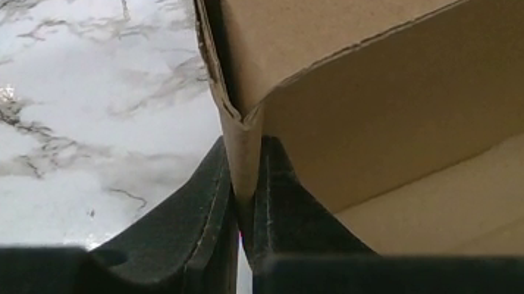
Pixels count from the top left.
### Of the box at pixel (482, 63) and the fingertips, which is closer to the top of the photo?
the box at pixel (482, 63)

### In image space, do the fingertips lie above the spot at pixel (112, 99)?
no

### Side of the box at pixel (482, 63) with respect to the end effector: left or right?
right

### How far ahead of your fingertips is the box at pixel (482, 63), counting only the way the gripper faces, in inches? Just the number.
1.6

